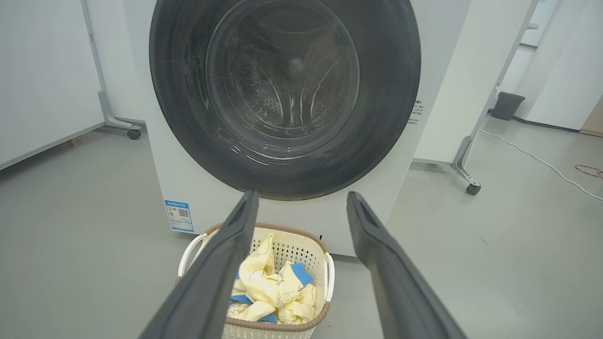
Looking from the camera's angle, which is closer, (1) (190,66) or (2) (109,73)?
(1) (190,66)

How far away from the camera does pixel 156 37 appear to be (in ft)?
1.288

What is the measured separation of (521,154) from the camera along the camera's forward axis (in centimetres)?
166.5

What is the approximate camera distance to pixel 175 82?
43.4 centimetres

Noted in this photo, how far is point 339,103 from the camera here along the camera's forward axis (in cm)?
46.9

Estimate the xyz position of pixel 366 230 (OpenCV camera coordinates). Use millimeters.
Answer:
(24, 23, 83)

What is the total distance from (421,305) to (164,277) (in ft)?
2.225

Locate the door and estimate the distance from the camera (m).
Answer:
[282,94], 0.496 m

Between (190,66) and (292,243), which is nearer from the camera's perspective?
(190,66)

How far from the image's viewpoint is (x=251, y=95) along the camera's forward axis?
50.0 centimetres

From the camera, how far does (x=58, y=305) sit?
48.0cm

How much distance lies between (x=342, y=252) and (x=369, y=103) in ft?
1.409

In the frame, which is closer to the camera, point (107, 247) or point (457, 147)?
point (107, 247)

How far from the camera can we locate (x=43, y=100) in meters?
0.877

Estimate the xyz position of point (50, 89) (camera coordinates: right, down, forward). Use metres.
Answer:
(-1.032, -0.318, 0.901)

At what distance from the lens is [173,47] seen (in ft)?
1.325

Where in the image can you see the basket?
(325, 278)

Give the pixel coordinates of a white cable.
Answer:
(543, 161)

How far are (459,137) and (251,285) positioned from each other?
1199mm

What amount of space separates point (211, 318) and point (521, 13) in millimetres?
1415
